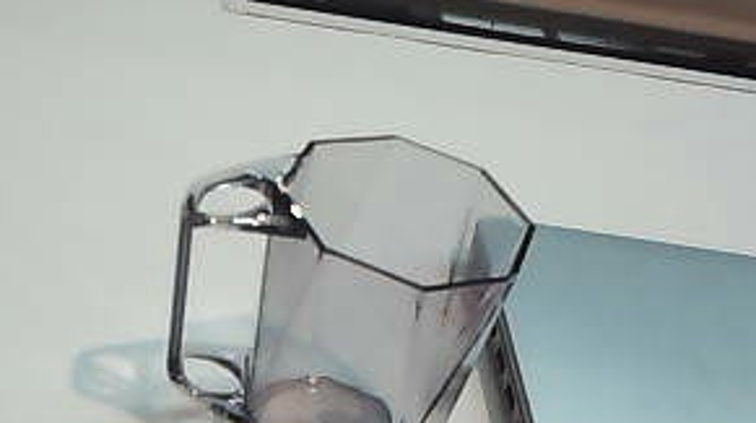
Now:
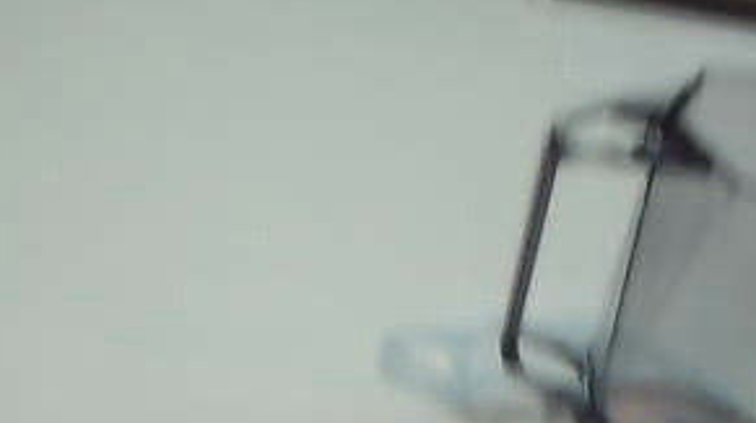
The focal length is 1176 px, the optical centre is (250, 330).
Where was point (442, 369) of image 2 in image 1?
[127, 376]
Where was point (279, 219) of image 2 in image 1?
out of view
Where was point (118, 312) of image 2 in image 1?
out of view
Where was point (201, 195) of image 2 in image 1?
out of view
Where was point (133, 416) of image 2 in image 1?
out of view
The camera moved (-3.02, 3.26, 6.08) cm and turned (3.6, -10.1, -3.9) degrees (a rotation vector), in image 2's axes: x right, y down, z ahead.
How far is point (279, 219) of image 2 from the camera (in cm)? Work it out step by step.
In image 1: out of view, so can't triangulate
Depth ≈ 42.7 cm
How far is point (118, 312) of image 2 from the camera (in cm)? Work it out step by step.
In image 1: out of view, so can't triangulate
Depth ≈ 37.4 cm
